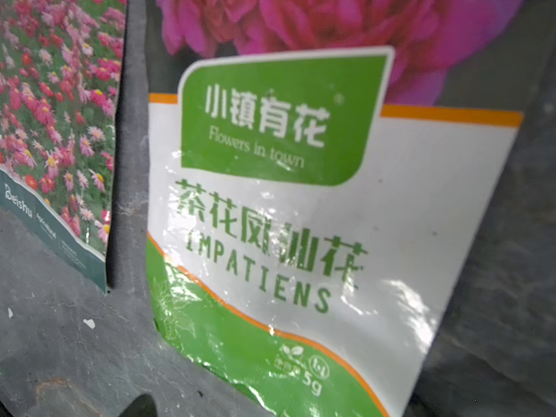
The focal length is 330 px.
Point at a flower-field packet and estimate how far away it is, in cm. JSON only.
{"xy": [349, 48], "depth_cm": 7.5}
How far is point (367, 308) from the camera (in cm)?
9.0
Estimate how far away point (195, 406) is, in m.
0.152
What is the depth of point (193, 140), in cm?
10.4
